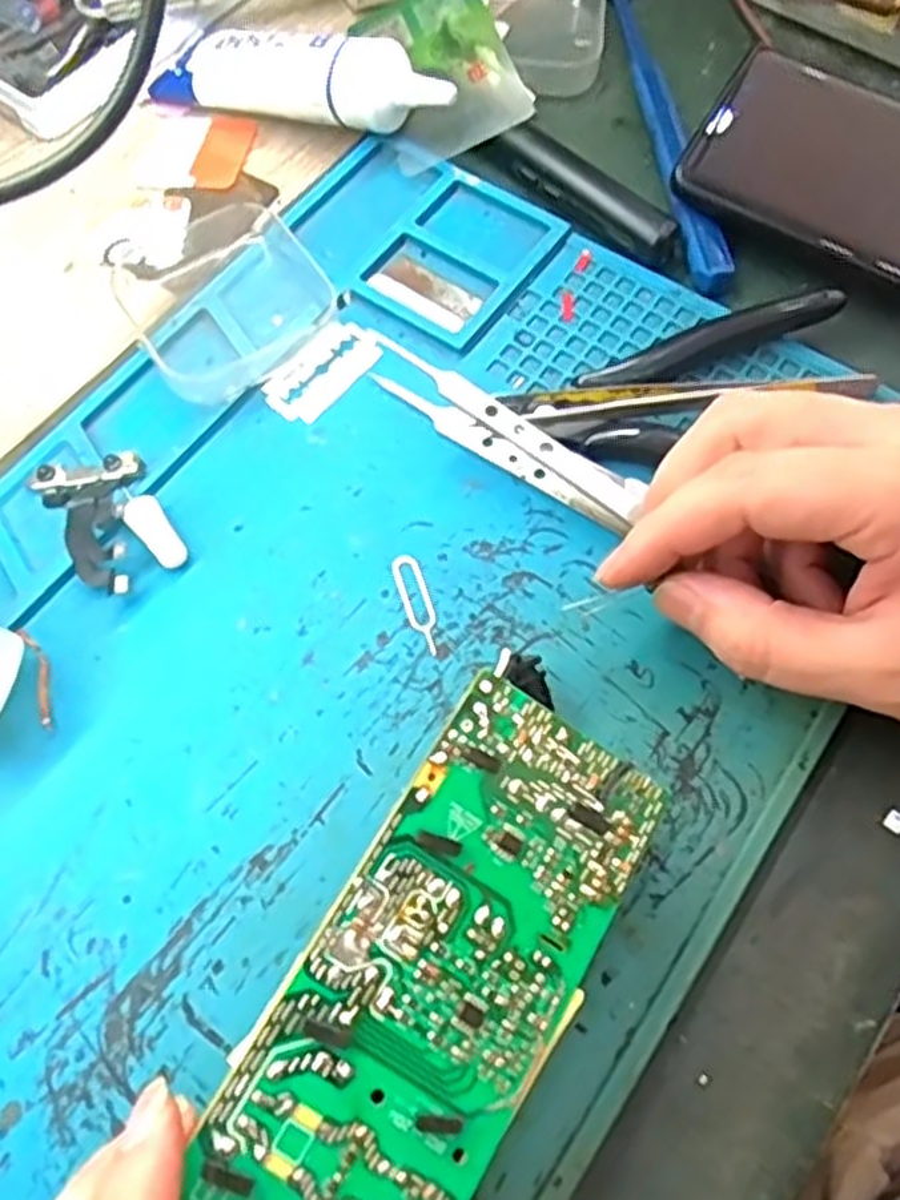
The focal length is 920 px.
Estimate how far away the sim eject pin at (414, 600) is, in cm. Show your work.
Endpoints: (400, 555), (435, 657)
Real size ~ 3.2 cm
Size in the image = sqrt((435 - 400)**2 + (657 - 555)**2) = 108 px
Distance = focal length * real size / size in the image = 920 * 3.2 / 108 = 27.3 cm
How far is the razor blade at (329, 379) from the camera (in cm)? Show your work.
Endpoints: (277, 413), (367, 330)
Real size ~ 4.1 cm
Size in the image = sqrt((367 - 277)**2 + (413 - 330)**2) = 122 px
Distance = focal length * real size / size in the image = 920 * 4.1 / 122 = 30.9 cm
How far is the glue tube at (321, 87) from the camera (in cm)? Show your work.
Endpoints: (180, 58), (455, 99)
Real size ~ 10.5 cm
Size in the image = sqrt((455 - 180)**2 + (99 - 58)**2) = 278 px
Distance = focal length * real size / size in the image = 920 * 10.5 / 278 = 34.7 cm
